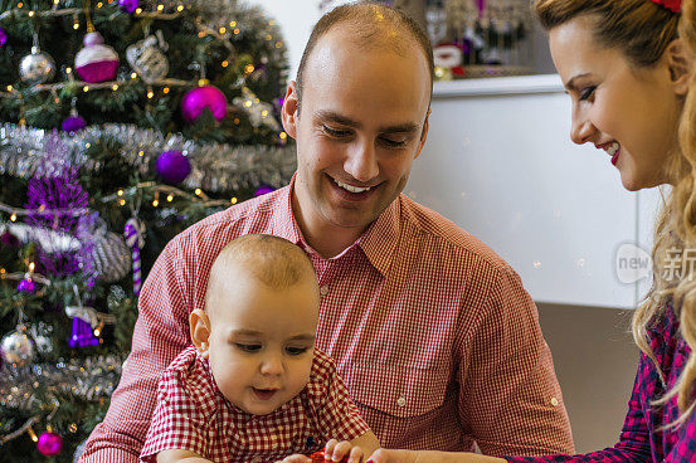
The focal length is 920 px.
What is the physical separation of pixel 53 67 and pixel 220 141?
0.44 metres

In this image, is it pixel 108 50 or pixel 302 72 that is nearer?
pixel 302 72

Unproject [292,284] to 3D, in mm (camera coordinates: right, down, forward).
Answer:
(-75, 73, 1252)

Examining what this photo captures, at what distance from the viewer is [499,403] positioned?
5.00ft

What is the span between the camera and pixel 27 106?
2.28 m

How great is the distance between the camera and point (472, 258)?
154 centimetres

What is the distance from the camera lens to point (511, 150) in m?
2.63

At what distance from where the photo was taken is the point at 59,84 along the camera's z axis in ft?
7.39

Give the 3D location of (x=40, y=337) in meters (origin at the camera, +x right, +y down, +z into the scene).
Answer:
(-0.75, 0.26, 2.27)

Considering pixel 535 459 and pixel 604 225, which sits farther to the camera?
pixel 604 225

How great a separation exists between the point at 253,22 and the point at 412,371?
4.11 ft

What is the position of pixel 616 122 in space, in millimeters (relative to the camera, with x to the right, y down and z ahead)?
(324, -132, 1103)

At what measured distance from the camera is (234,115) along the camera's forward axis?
7.71 ft

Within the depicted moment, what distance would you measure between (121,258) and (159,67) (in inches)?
18.1

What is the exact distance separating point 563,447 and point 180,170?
111 cm

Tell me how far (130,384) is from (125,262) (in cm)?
66

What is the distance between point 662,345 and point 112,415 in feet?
3.07

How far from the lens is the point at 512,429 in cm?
153

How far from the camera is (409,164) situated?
60.5 inches

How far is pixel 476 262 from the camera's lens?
1.54 meters

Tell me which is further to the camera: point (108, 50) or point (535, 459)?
point (108, 50)

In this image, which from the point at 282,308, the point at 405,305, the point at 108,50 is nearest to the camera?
the point at 282,308

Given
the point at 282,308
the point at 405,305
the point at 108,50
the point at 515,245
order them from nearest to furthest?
the point at 282,308, the point at 405,305, the point at 108,50, the point at 515,245
